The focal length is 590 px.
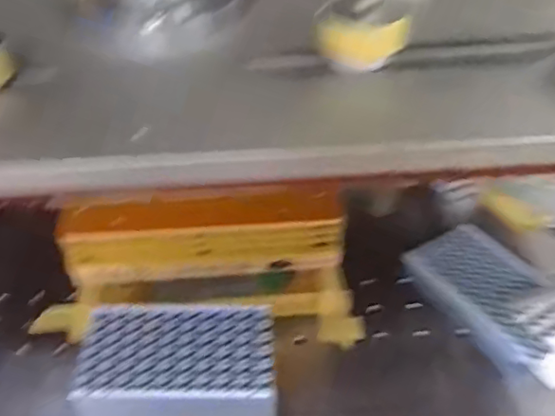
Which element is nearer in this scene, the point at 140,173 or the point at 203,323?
the point at 140,173

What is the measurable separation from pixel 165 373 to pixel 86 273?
0.414 feet

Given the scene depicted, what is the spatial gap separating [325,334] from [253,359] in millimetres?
108

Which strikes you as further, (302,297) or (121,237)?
(302,297)

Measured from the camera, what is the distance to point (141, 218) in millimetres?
415

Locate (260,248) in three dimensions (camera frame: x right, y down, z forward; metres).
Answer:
(-0.013, 0.030, 0.434)

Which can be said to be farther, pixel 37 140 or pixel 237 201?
pixel 237 201

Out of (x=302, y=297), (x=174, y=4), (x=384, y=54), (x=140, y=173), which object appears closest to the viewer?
(x=140, y=173)

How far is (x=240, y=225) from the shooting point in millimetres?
426

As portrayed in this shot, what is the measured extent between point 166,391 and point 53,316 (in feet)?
0.558

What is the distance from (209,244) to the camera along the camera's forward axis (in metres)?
0.432

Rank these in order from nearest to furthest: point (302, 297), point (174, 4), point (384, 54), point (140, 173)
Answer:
point (140, 173)
point (384, 54)
point (174, 4)
point (302, 297)

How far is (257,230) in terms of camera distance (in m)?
0.427

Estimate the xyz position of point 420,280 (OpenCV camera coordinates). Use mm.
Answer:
(111, 58, 479)

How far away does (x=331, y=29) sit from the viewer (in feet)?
1.149

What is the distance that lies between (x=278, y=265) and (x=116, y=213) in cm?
12.5

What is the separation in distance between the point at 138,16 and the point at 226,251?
0.176 metres

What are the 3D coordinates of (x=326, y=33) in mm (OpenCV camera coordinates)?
(28, -102, 352)

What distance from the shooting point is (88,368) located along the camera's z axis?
0.346 meters

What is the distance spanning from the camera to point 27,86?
359mm

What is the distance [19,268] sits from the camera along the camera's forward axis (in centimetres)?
74.9

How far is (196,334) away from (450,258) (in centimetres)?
22.6

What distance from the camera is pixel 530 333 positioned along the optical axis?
1.434ft
